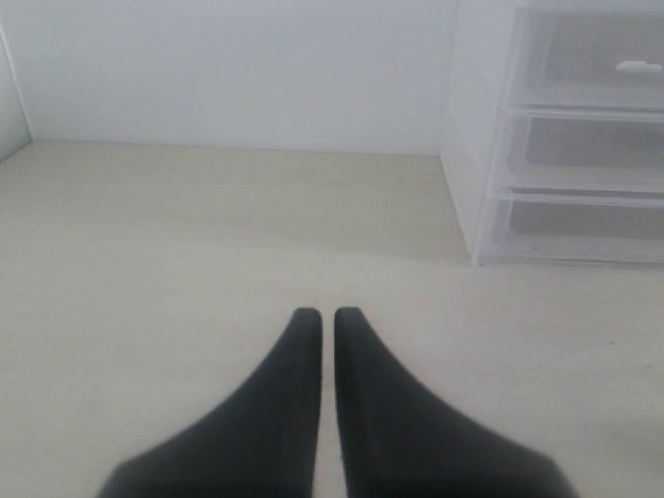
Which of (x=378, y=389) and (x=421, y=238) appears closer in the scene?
(x=378, y=389)

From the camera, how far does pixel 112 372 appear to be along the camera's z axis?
1.164 ft

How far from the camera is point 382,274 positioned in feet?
1.501

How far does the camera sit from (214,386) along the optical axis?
345mm

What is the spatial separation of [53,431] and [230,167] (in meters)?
0.394

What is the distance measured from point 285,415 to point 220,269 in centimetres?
40.3

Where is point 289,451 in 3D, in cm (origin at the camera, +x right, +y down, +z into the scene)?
(-0.5, 2.6, 5.9)

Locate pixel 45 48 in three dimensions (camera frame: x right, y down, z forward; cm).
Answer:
(-36.3, -22.7, 65.8)

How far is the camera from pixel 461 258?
0.482m

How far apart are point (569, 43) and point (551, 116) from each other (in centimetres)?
5.4

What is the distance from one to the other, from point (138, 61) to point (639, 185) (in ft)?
1.896

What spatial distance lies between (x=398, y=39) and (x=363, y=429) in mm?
611

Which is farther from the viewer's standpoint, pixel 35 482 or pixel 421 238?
pixel 421 238

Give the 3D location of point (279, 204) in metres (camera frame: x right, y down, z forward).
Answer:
(-0.056, -0.023, 0.567)

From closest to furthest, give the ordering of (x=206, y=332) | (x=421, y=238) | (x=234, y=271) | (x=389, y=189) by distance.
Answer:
(x=206, y=332), (x=234, y=271), (x=421, y=238), (x=389, y=189)

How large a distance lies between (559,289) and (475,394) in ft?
0.502

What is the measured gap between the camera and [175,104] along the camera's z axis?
0.682 metres

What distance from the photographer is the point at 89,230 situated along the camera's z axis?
0.514 m

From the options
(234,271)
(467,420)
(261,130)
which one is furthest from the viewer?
(261,130)

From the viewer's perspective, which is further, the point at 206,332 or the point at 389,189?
the point at 389,189

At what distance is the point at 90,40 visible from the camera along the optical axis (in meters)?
0.649

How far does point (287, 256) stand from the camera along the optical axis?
1.573ft

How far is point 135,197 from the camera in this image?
1.891 ft
